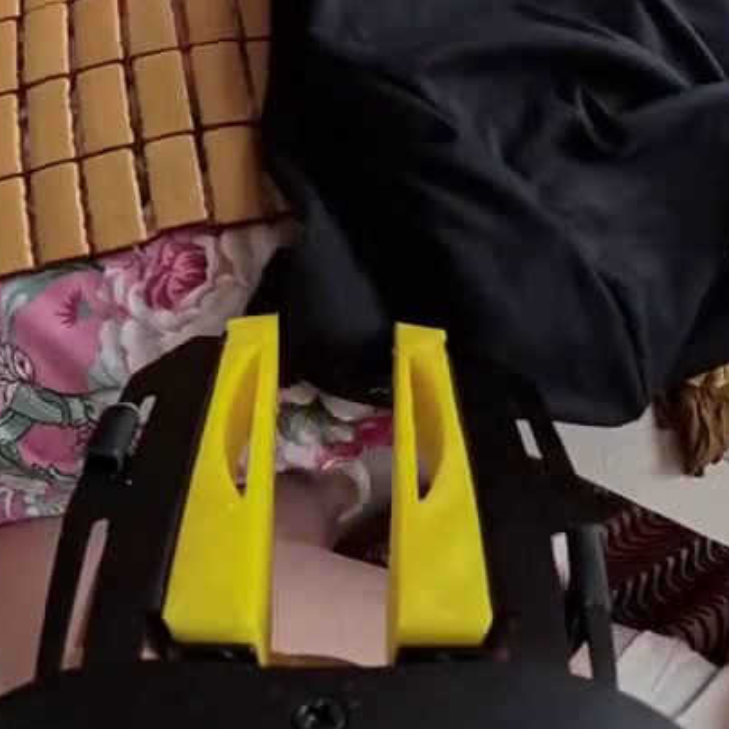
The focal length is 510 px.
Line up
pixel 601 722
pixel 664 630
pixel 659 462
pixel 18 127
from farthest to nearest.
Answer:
pixel 659 462, pixel 664 630, pixel 18 127, pixel 601 722

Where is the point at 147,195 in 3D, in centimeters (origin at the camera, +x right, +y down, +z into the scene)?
(-8.3, -6.3, 17.5)

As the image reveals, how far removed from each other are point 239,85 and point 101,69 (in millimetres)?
58

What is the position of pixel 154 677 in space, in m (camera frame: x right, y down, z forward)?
(-0.024, 0.037, 0.050)

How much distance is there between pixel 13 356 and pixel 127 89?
116mm

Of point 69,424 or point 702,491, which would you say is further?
point 702,491

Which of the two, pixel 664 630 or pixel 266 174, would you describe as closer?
pixel 266 174

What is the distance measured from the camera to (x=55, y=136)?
0.540ft

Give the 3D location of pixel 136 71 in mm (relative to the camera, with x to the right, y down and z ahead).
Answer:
(-91, -115, 168)

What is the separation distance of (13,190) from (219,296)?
96mm

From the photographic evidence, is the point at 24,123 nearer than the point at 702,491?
Yes

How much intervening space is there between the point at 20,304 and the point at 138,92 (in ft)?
0.314

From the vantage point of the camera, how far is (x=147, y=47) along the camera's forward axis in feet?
0.553

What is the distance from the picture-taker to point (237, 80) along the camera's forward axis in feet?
0.580

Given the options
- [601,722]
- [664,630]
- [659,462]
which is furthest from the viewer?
[659,462]

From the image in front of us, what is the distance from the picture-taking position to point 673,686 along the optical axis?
0.671ft

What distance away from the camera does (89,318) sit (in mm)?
175

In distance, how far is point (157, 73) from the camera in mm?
170

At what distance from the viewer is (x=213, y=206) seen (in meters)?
0.177

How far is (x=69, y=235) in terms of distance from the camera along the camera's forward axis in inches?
6.62

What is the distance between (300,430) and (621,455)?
32.44 inches

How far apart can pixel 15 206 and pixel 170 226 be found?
0.066m

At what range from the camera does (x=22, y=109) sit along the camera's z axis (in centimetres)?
16.4
